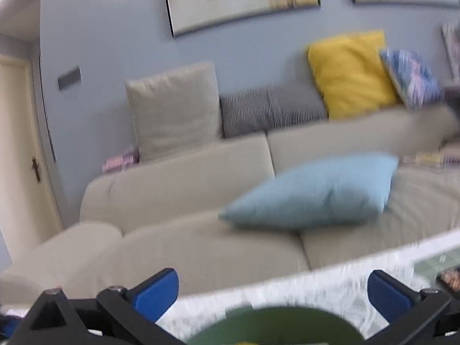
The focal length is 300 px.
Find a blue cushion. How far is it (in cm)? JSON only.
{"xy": [346, 189], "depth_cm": 66.9}
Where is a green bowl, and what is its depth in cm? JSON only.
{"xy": [289, 324], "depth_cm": 30.7}
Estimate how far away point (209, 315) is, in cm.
46.3
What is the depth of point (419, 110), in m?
1.250
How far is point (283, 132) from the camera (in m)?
1.283
